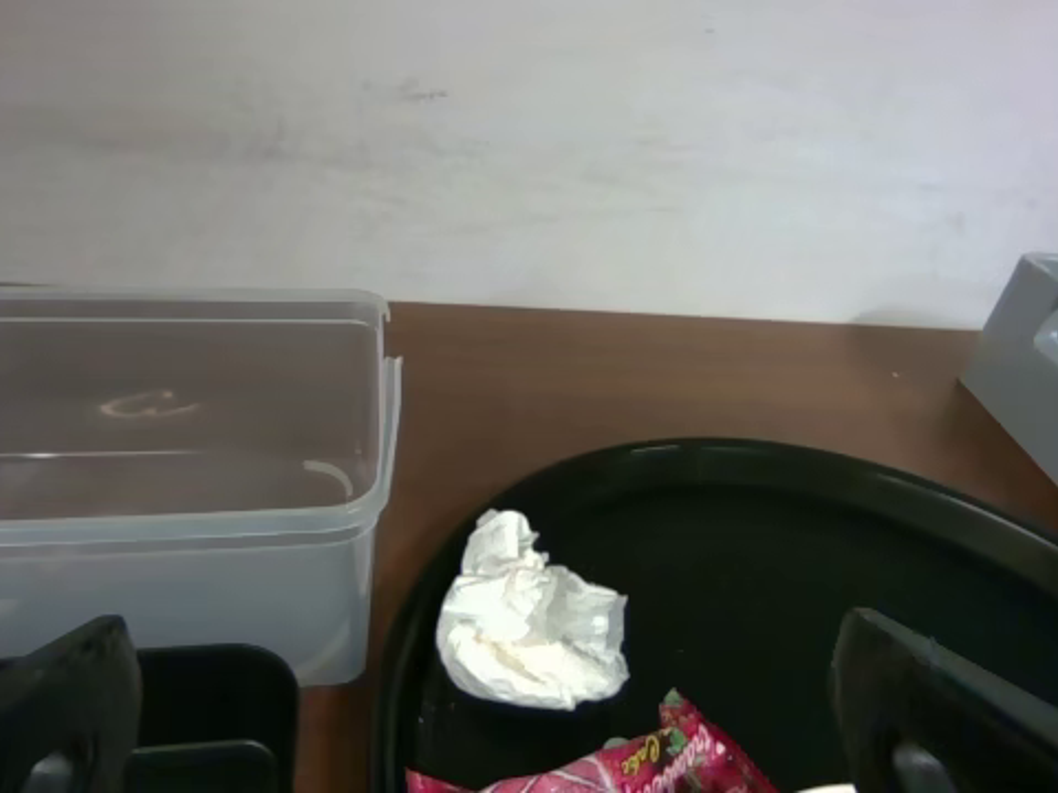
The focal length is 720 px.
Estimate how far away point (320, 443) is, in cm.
41.3
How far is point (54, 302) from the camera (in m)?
0.35
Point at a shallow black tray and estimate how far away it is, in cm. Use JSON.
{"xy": [750, 536], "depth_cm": 38.1}
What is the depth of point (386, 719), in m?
0.26
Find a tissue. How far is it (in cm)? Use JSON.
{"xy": [530, 620], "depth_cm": 28.8}
